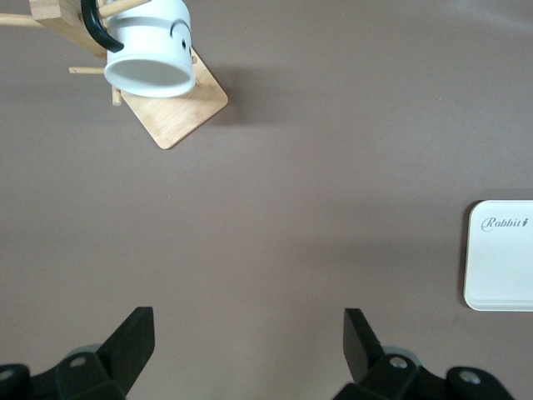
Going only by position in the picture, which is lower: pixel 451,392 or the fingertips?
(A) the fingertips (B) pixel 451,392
B
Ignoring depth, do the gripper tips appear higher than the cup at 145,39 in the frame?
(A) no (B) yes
A
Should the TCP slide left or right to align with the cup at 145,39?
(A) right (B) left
B
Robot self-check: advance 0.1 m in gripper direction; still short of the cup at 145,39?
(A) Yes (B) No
A
